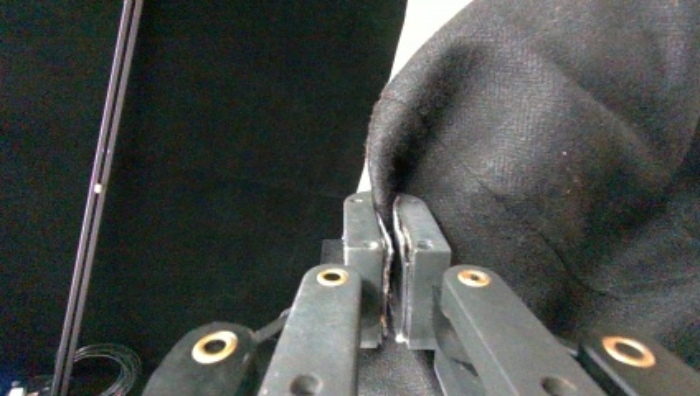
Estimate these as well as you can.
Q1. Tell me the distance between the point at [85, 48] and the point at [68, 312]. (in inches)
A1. 28.3

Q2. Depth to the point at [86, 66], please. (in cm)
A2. 88.5

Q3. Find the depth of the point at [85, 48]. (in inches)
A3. 34.4

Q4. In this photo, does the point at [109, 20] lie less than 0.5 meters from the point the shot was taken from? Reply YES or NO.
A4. NO

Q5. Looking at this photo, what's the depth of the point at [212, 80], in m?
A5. 1.043

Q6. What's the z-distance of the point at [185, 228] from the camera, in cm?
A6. 115.0

